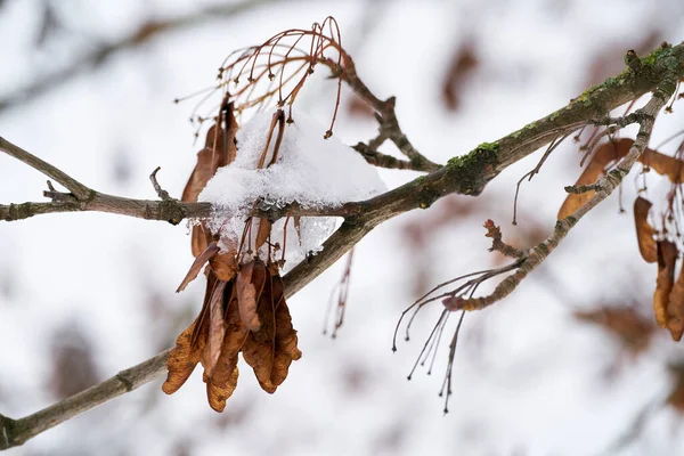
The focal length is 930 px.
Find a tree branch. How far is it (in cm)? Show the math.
Position in the image: (583, 210)
Edges: (455, 310), (676, 78)
Apparent span = sqrt((676 - 455)**2 + (310 - 78)**2) = 320 px
Real span ~ 11.3 cm
Depth = focal length * real span / apparent span = 930 * 11.3 / 320 = 32.8 cm
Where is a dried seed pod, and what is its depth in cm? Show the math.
Position in the image: (664, 281)
Edges: (660, 326), (668, 241)
Apparent span = sqrt((668 - 660)**2 + (326 - 241)**2) = 85 px
Real span ~ 3.4 cm
Depth = focal length * real span / apparent span = 930 * 3.4 / 85 = 37.2 cm
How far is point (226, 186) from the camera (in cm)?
33.4
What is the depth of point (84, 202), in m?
0.314
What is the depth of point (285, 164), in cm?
35.6
